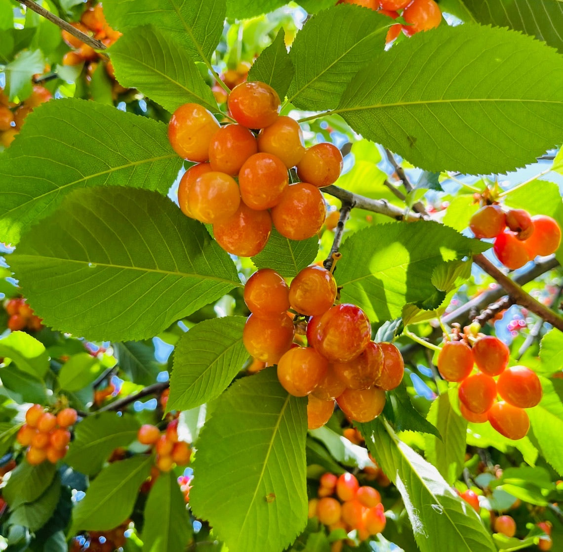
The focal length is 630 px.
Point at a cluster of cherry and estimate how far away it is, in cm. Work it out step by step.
Location: (251, 171)
Edges: (183, 105), (317, 232)
Size in the image = sqrt((317 - 183)^2 + (232 - 105)^2) = 185 px
Actual size: about 5.7 cm
Depth = focal length * actual size / size in the image = 630 * 5.7 / 185 = 19.4 cm
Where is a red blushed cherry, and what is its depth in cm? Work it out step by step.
Location: (490, 355)
Edges: (481, 337), (500, 373)
Size in the image = sqrt((500 - 481)^2 + (373 - 337)^2) = 41 px
Actual size: about 2.0 cm
Depth = focal length * actual size / size in the image = 630 * 2.0 / 41 = 30.7 cm
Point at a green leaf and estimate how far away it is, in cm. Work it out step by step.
Location: (119, 265)
Edges: (13, 265), (234, 265)
Size in the image = 234 - 13 = 221 px
Actual size: about 7.2 cm
Depth = focal length * actual size / size in the image = 630 * 7.2 / 221 = 20.5 cm
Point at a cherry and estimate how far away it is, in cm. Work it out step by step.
Location: (192, 132)
Edges: (191, 104), (194, 161)
Size in the image = sqrt((194 - 191)^2 + (161 - 104)^2) = 57 px
Actual size: about 1.8 cm
Depth = focal length * actual size / size in the image = 630 * 1.8 / 57 = 19.9 cm
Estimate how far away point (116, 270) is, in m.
0.202
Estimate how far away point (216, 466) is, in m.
0.200
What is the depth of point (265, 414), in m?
0.212
